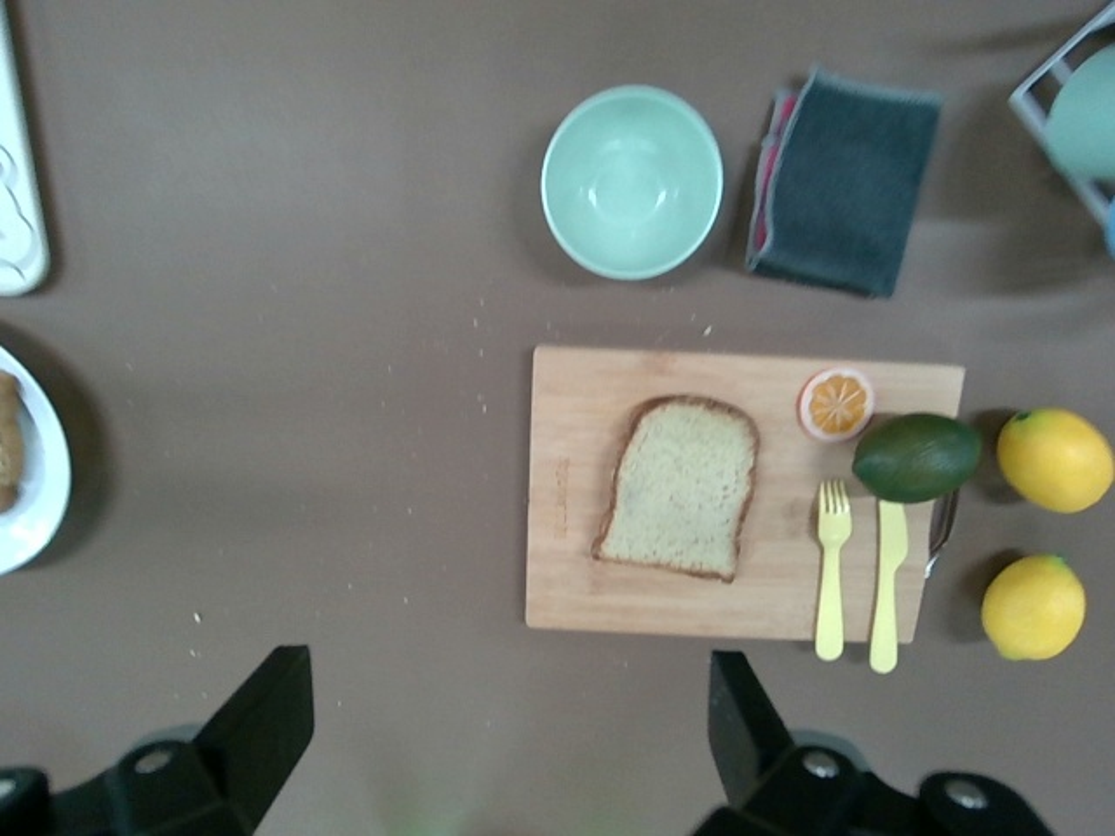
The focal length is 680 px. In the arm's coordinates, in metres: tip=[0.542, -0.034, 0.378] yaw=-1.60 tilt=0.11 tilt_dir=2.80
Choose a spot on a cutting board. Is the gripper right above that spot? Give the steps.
Cutting board: at (586, 392)
Spot straight below the gripper: (558, 396)
Gap right in the image ≈ 0.022 m
Gap up in the image ≈ 0.002 m
Image right, in the arm's axes = (cos(yaw), sin(yaw)) = (cos(-1.60), sin(-1.60)) = (-0.029, -1.000)
Image up, in the arm's axes = (-sin(yaw), cos(yaw)) = (1.000, -0.029)
Move = gap right · image right + gap up · image up = 0.022 · (-0.029, -1.000) + 0.002 · (1.000, -0.029) = (0.001, -0.022) m
Target = tip + move = (0.542, -0.034) + (0.001, -0.022) = (0.543, -0.056) m
Distance to move = √(0.001² + (-0.022)²) = 0.022 m
Lined up (within 0.02 m)? 0.022 ≥ 0.02, so no
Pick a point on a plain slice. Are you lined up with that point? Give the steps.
Plain slice: at (683, 483)
Spot straight below the gripper: (558, 396)
Gap right in the image ≈ 0.096 m
Gap up in the image ≈ -0.067 m
Image right, in the arm's axes = (cos(yaw), sin(yaw)) = (cos(-1.60), sin(-1.60)) = (-0.029, -1.000)
Image up, in the arm's axes = (-sin(yaw), cos(yaw)) = (1.000, -0.029)
Move = gap right · image right + gap up · image up = 0.096 · (-0.029, -1.000) + (-0.067) · (1.000, -0.029) = (-0.070, -0.094) m
Target = tip + move = (0.542, -0.034) + (-0.070, -0.094) = (0.472, -0.128) m
Distance to move = √((-0.070)² + (-0.094)²) = 0.117 m
Lined up (within 0.02 m)? 0.117 ≥ 0.02, so no
